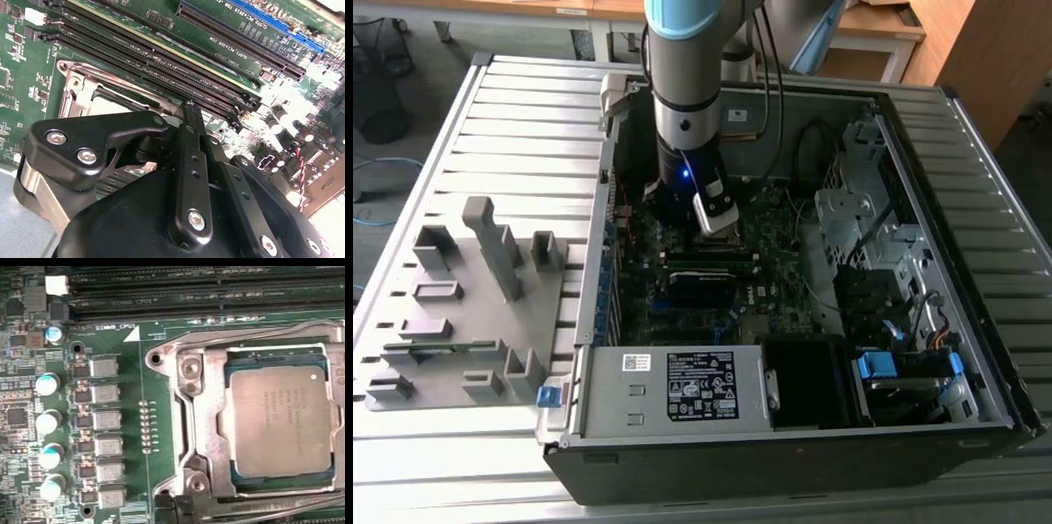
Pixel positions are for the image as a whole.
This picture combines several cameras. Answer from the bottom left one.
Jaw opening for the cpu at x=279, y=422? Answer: My estimate is 4.3 cm.
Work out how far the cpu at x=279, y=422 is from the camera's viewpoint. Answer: The depth is 16.1 cm.
